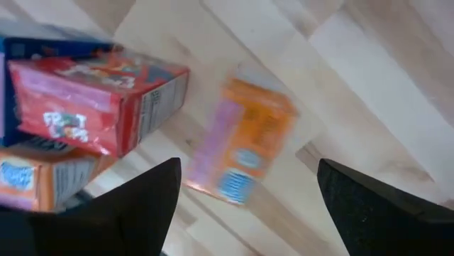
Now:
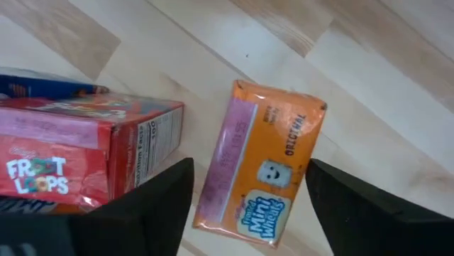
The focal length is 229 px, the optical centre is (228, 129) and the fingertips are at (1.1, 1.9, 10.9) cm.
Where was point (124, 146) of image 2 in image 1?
[130, 112]
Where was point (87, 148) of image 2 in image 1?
[102, 112]
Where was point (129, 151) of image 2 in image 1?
[134, 116]
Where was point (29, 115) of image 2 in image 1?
[59, 81]
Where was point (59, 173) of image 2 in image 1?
[81, 127]
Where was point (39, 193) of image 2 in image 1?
[66, 138]
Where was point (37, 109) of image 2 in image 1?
[65, 75]
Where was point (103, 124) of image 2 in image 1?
[114, 94]
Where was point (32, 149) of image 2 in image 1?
[61, 106]
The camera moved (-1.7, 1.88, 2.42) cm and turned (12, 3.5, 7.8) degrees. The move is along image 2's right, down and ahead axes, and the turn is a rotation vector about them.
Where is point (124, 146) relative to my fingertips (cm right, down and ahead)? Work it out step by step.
Match in image 1: (130, 112)
Lens distortion: small
Without the rotation = (130, 112) rotated by (-12, -3.5, -7.8) degrees = (113, 175)
Disparity in y = 175 - 146 = 29 px
Pixels from centre = 175 - 129 = 46 px
Depth = (focal length * move down - pixels from centre * move ahead) / disparity = (229 * 1.88 - 46 * 2.42) / 29 = (430.52 - 111.32) / 29 = 319.2 / 29 = 11.0 cm
Right of the camera = (x - centre x) * depth / focal length = (124 - 228) * 11.0 / 229 = -5.0 cm
Down from the camera = (y - centre y) * depth / focal length = (146 - 129) * 11.0 / 229 = 0.8 cm
From the fingertips = (right, down, depth) - fingertips = (-5.0, 0.8, 11.0) - (1.1, 1.9, 10.9) = (-6.1, -1.1, 0.1) cm
Would closing now pinch that exact spot? no
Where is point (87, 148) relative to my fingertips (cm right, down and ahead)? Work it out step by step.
Match in image 1: (102, 112)
Lens distortion: small
Without the rotation = (102, 112) rotated by (-12, -3.5, -7.8) degrees = (83, 180)
Disparity in y = 180 - 148 = 32 px
Pixels from centre = 180 - 129 = 51 px
Depth = (focal length * move down - pixels from centre * move ahead) / disparity = (229 * 1.88 - 51 * 2.42) / 32 = (430.52 - 123.42) / 32 = 307.1 / 32 = 9.6 cm
Right of the camera = (x - centre x) * depth / focal length = (87 - 228) * 9.6 / 229 = -5.9 cm
Down from the camera = (y - centre y) * depth / focal length = (148 - 129) * 9.6 / 229 = 0.8 cm
From the fingertips = (right, down, depth) - fingertips = (-5.9, 0.8, 9.6) - (1.1, 1.9, 10.9) = (-7.0, -1.1, -1.3) cm
Would closing now pinch that exact spot? no
